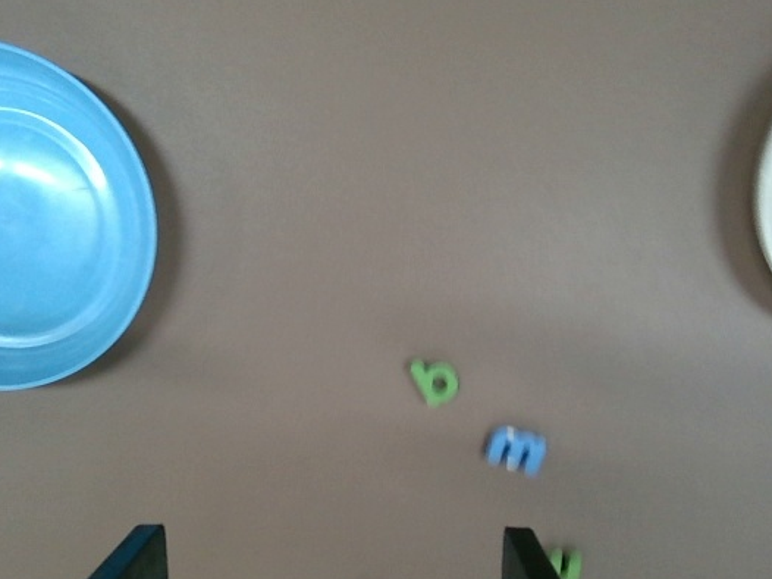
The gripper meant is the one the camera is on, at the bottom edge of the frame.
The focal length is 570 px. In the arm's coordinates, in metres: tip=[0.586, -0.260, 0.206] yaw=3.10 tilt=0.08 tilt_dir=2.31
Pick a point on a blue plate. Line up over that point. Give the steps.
Blue plate: pixel (28, 219)
Where the gripper would land: (337, 391)
Gap right in the picture ~ -0.187 m
Gap up in the picture ~ 0.114 m
Picture right, in the arm's axes = (cos(yaw), sin(yaw)) = (cos(3.10), sin(3.10)) = (-0.999, 0.042)
Picture up, in the arm's axes = (-sin(yaw), cos(yaw)) = (-0.042, -0.999)
Move = gap right * picture right + gap up * picture up = -0.187 * (-0.999, 0.042) + 0.114 * (-0.042, -0.999) = (0.182, -0.122) m
New position = tip + move = (0.586, -0.260) + (0.182, -0.122) = (0.768, -0.382) m
Length of the move = sqrt(0.182**2 + (-0.122)**2) = 0.219 m
Already lined up (within 0.02 m)? 0.219 >= 0.02, so no
